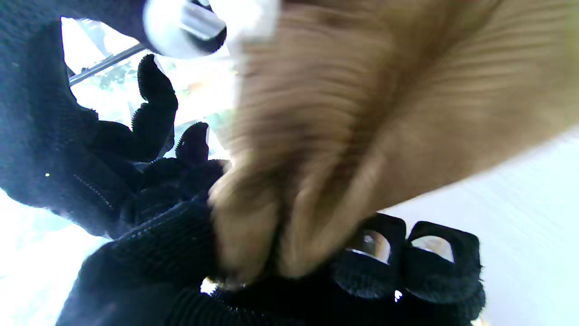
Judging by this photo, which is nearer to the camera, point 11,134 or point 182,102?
point 11,134

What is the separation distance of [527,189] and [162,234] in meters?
0.288

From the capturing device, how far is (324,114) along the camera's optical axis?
0.287 feet

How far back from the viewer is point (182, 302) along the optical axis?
0.067m

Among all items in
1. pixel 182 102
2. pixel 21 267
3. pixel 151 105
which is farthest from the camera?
pixel 182 102

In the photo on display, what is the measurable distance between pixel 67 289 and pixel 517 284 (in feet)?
2.308

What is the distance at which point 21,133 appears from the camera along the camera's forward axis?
8.6 cm

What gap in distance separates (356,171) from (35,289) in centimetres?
66.1

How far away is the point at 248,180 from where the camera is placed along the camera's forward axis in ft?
0.296

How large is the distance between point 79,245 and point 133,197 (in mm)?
559

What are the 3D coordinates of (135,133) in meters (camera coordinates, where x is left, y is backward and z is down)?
(0.078, -0.131, -0.021)

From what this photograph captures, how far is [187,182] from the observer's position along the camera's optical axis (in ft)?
0.379

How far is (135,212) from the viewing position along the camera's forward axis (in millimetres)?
104

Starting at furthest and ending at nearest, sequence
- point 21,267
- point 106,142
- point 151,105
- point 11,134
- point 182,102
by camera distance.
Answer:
point 182,102, point 21,267, point 151,105, point 106,142, point 11,134

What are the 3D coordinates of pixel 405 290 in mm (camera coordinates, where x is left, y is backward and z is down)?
(-43, -87, 41)

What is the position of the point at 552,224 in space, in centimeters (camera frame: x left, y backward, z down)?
(-23.4, -21.0, 4.4)

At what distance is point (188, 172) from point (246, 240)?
0.049 metres

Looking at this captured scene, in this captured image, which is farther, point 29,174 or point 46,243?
point 46,243

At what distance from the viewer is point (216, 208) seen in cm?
9.0

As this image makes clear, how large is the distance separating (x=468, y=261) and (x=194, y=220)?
9.6 centimetres

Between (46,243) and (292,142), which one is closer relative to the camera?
(292,142)

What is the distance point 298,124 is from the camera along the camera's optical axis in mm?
88

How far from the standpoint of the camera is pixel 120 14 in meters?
0.077
